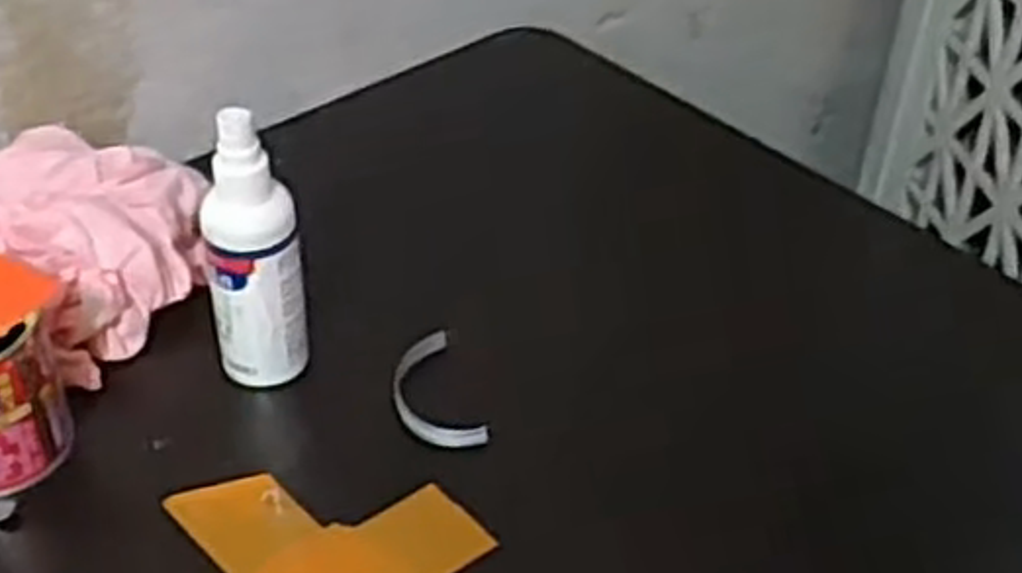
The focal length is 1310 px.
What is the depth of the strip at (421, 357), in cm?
57.8
